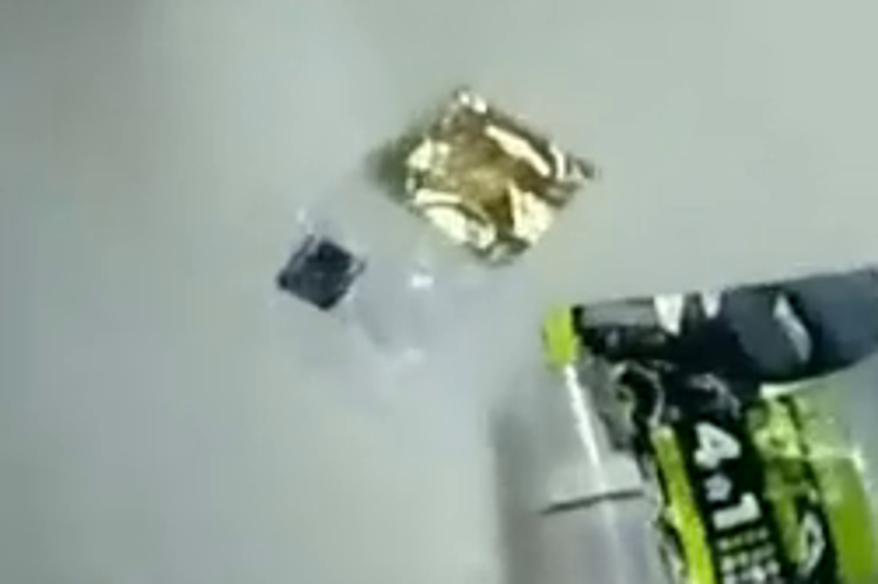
1. If the image is given a quarter turn clockwise, would the gold packet at [487, 176] end up above or below the green-and-black sachet at [795, 445]?
Above.
2. Copying the photo's arrangement of the gold packet at [487, 176] and the green-and-black sachet at [795, 445] onto a shelf, which side would the green-and-black sachet at [795, 445] occupy, right or left?
Right.
3. Sweeping upward from the bottom border of the picture, would the green-and-black sachet at [795, 445] be reached after the gold packet at [487, 176]?
No.
4. Sweeping upward from the bottom border of the picture, would the green-and-black sachet at [795, 445] be reached before the gold packet at [487, 176]?
Yes.
